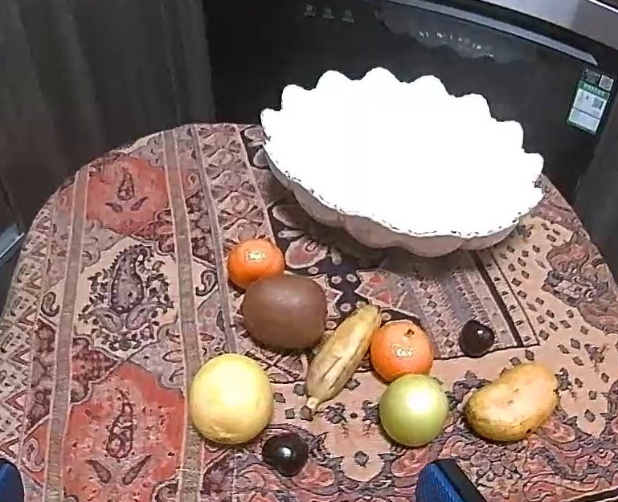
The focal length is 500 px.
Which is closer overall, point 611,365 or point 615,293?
point 611,365

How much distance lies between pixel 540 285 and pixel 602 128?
0.294 metres

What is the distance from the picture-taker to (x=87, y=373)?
0.342 m

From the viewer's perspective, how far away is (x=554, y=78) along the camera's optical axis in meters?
0.559

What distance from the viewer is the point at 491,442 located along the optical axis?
0.326m

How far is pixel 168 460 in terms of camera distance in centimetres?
29.9

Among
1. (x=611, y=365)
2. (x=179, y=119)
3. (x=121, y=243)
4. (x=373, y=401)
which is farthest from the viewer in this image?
(x=179, y=119)

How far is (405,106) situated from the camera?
22.59 inches

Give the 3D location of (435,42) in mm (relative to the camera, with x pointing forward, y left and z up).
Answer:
(602, -174, 277)

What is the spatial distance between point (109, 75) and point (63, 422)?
495 mm

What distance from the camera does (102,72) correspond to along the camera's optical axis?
1.974ft

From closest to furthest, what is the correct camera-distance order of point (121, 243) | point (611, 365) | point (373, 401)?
point (373, 401) < point (611, 365) < point (121, 243)

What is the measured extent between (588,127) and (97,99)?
2.161 feet

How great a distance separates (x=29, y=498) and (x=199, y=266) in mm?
242

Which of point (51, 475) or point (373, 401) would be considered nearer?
point (51, 475)

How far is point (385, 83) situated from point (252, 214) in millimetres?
243

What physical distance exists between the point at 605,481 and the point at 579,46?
48.9 centimetres

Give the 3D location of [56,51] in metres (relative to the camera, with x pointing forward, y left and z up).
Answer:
(0.512, 0.290, 0.256)

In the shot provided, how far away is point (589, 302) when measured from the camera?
426 mm

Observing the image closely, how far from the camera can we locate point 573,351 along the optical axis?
1.266 ft

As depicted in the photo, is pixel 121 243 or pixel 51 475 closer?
pixel 51 475

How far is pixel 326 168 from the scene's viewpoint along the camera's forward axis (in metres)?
0.525

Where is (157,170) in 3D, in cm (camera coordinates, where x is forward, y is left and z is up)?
(53.1, 16.5, 9.3)
